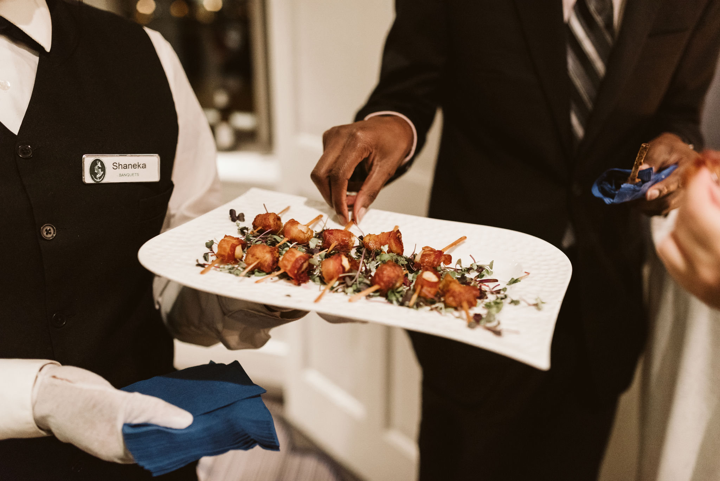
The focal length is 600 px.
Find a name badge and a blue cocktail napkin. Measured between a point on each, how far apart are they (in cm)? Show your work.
Name badge: pixel (120, 168), depth ≈ 62.9 cm
Blue cocktail napkin: pixel (623, 190), depth ≈ 66.3 cm
Offset in the image plane ≈ 54.2 cm
Depth offset = 66.3 − 62.9 = 3.4 cm
Total distance = √(offset in the image plane² + depth offset²) = √(54.2² + 3.4²) = 54.3 cm
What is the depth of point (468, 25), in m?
0.818
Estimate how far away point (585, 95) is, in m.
0.797
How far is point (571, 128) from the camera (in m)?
0.804
